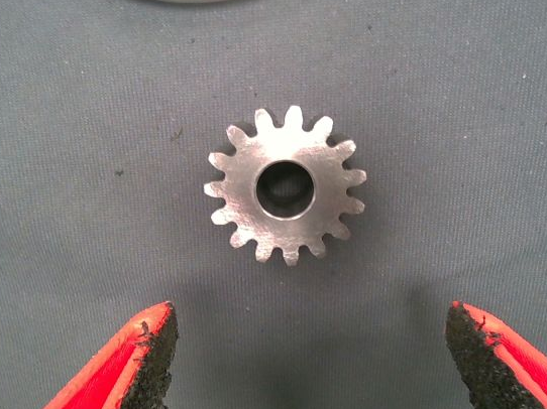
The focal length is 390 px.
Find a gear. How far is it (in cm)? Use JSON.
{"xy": [288, 145], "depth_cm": 9.8}
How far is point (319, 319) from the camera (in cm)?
13.6
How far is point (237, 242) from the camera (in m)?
0.106
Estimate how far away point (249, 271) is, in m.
0.131
